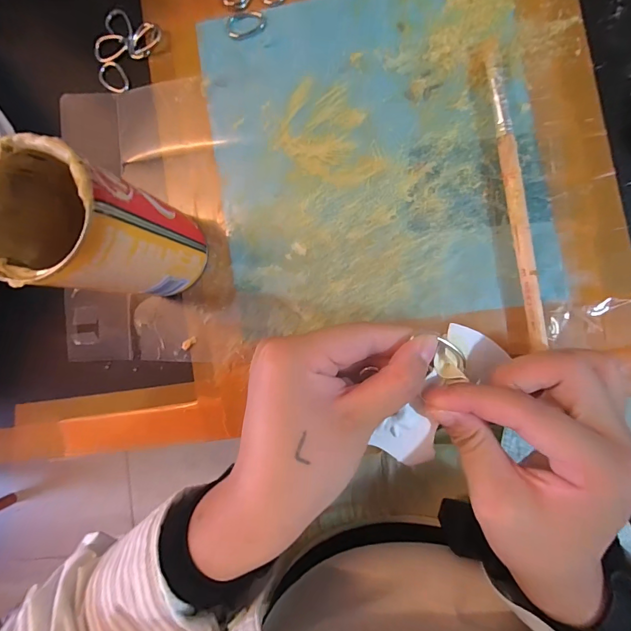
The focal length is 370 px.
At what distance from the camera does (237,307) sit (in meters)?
0.265

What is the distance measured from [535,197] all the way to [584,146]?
47 millimetres

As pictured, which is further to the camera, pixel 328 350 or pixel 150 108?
pixel 150 108

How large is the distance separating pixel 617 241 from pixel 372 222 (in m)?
0.158

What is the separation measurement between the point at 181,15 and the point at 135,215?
20.1 centimetres

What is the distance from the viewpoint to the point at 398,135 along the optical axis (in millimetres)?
251

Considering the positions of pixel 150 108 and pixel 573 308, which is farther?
pixel 150 108

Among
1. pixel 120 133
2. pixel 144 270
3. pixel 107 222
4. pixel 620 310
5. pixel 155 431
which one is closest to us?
pixel 107 222

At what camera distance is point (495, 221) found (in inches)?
9.75

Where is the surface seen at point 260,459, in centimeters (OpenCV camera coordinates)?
(-2.6, 6.6, 17.4)

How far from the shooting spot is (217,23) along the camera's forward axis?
0.872 feet

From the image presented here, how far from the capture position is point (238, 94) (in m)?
0.261

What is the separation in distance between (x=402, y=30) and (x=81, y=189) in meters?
0.239

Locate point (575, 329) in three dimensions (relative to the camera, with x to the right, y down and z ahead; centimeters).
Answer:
(16.7, 0.9, 24.1)

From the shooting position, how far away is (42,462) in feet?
4.239

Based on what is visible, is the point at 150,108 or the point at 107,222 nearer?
the point at 107,222

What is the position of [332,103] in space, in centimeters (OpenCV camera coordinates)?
(1.2, -15.0, 25.6)

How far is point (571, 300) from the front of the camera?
0.794ft

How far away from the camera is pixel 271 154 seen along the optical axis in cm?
26.0

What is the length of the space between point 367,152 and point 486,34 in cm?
11.2

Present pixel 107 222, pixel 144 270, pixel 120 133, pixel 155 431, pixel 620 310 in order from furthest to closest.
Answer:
1. pixel 155 431
2. pixel 120 133
3. pixel 620 310
4. pixel 144 270
5. pixel 107 222

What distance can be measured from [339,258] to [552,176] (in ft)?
0.488

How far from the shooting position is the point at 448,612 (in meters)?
0.237
